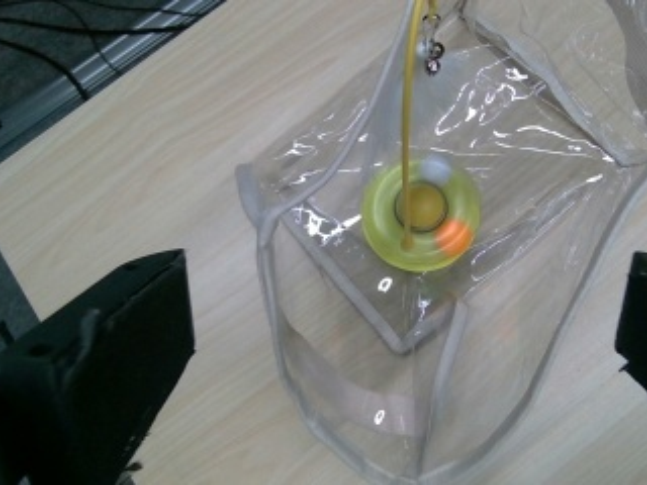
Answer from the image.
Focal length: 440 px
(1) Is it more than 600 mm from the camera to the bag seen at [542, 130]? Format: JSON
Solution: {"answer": false}
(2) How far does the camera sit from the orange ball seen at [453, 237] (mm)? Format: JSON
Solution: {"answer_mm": 304}
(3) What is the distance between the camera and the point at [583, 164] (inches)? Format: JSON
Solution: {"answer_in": 13.6}
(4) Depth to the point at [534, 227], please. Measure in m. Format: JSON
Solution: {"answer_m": 0.345}
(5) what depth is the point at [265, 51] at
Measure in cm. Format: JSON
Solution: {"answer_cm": 40.8}
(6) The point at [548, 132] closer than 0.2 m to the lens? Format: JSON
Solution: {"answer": false}
